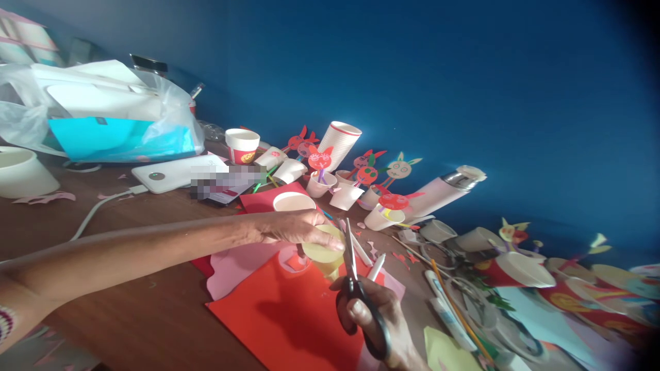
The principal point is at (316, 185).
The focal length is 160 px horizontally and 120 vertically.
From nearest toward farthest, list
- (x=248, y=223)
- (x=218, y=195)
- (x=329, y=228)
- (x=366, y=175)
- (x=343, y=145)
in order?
(x=248, y=223), (x=329, y=228), (x=218, y=195), (x=343, y=145), (x=366, y=175)

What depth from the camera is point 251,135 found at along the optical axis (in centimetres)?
38.9

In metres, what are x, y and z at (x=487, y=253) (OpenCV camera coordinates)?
(0.486, 0.256, 0.458)

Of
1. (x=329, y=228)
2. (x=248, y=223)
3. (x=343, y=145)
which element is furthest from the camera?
(x=343, y=145)

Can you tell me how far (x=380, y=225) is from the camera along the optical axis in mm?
368

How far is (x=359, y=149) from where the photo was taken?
0.414 m

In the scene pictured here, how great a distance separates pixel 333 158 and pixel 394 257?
31.9 cm

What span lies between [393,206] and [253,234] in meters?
0.273

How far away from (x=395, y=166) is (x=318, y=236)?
325 mm

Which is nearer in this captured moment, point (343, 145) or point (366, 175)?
point (343, 145)

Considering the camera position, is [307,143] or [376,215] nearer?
[376,215]

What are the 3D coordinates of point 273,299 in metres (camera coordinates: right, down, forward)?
(-0.059, 0.209, 0.223)

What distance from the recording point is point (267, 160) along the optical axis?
41.3cm

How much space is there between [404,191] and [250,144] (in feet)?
1.400

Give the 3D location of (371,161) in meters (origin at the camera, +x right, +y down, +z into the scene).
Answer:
(0.136, -0.078, 0.398)

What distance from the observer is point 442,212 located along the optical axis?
1.425 ft

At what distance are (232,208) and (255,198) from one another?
0.051 metres

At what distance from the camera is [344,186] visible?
39.1cm

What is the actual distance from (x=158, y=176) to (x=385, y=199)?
1.414ft

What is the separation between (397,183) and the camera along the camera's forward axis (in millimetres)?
412

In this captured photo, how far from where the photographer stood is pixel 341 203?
1.256 ft

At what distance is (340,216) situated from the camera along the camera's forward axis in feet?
1.316

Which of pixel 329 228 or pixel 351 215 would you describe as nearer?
pixel 329 228
